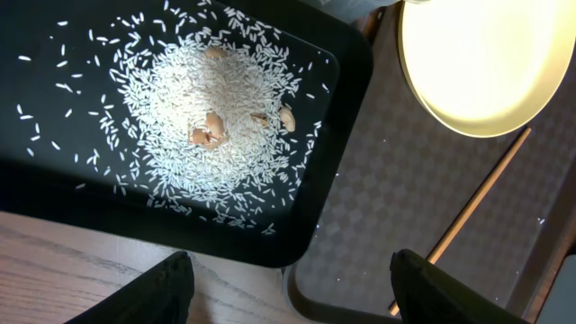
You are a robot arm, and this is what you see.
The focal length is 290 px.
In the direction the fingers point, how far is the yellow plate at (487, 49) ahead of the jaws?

22 centimetres from the fingertips.

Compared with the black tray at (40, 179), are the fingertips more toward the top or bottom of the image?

The fingertips are nearer the bottom of the image than the black tray at (40, 179).

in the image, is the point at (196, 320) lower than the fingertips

Yes.

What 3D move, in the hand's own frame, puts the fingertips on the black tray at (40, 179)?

Move the gripper 18 centimetres left, 3 centimetres down and 11 centimetres forward.

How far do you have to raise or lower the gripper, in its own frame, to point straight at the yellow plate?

That's 5 centimetres up, gripper frame.

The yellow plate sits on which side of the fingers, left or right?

Right for the yellow plate.

